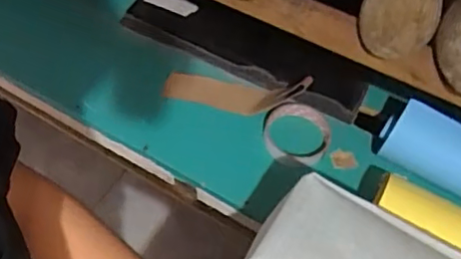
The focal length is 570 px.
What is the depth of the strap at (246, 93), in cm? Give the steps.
Opposite edges: (163, 86), (305, 91)
True span ~ 19.5 cm
Span in pixels = sqrt((305 - 163)**2 + (91 - 86)**2) = 142 px
Distance = focal length * true span / span in pixels = 570 * 19.5 / 142 = 78.3 cm
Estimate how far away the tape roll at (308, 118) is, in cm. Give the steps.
Opposite edges: (262, 134), (330, 134)
True span ~ 8.7 cm
Span in pixels = 330 - 262 = 68 px
Distance = focal length * true span / span in pixels = 570 * 8.7 / 68 = 72.9 cm
